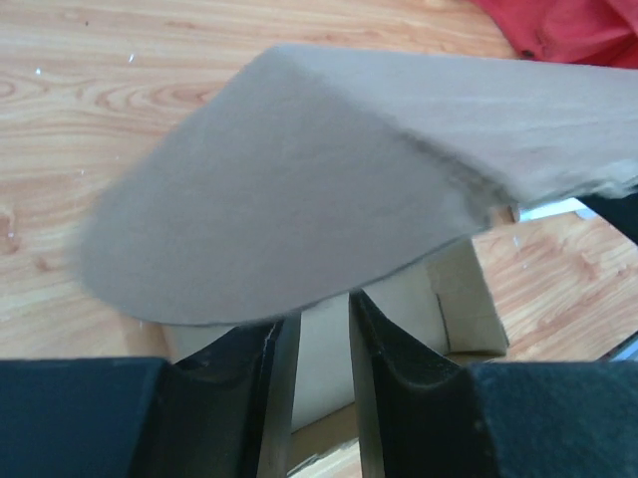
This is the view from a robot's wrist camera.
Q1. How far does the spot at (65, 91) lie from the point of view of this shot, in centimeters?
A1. 27.6

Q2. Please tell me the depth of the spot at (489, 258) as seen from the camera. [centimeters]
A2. 44.8

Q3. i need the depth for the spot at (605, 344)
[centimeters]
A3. 51.8

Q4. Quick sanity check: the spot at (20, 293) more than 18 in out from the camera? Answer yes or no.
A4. No.

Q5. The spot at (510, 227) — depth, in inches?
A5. 18.8

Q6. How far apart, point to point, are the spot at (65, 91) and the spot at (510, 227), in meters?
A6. 0.471

